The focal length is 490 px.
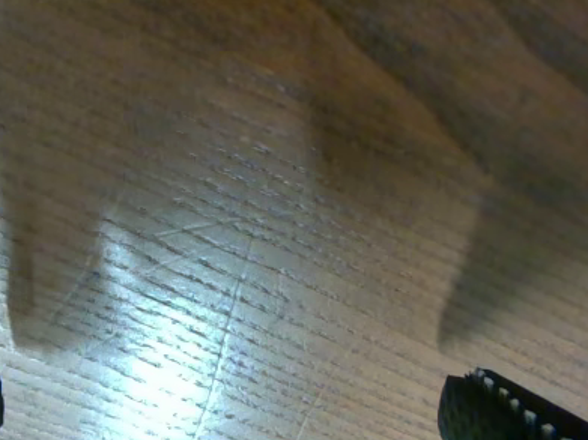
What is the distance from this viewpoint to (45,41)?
7.7 centimetres

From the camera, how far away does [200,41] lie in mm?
81

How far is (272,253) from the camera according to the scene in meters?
0.098

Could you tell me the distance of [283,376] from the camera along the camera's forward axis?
0.363 ft

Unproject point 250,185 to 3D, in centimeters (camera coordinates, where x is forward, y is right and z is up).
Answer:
(9.2, -0.8, 0.6)

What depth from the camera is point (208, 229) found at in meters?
0.094

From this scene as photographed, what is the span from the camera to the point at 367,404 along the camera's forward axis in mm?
117

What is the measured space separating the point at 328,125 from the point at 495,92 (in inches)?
1.14

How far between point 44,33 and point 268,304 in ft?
0.217

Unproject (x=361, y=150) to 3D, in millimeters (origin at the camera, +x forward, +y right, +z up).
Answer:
(92, 12, 13)

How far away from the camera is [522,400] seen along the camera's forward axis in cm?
8.5

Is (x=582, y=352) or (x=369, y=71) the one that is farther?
(x=582, y=352)

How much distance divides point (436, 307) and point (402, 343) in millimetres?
11

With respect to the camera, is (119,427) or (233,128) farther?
(119,427)

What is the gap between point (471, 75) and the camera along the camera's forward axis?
0.088 metres

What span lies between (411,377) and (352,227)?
4.1 cm

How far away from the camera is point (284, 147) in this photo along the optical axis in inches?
3.53

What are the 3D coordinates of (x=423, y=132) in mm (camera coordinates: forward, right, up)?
(92, 23, 16)

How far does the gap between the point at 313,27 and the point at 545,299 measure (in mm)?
74

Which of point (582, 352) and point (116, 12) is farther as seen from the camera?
point (582, 352)

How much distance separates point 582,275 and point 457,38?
0.056 metres
